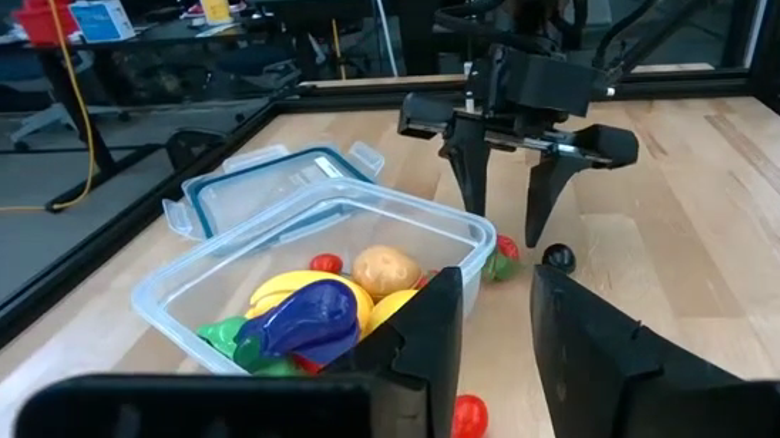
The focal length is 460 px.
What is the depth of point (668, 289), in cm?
33.3
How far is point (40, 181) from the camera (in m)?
2.497
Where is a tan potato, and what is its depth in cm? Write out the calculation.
Location: (385, 269)
Edge pixels: (367, 291), (404, 252)
Span in the image = √((404 - 367)² + (291 - 252)²) = 54 px
True span ≈ 3.8 cm
Distance = focal length · true span / span in the image = 460 · 3.8 / 54 = 32.4 cm
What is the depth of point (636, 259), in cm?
36.4
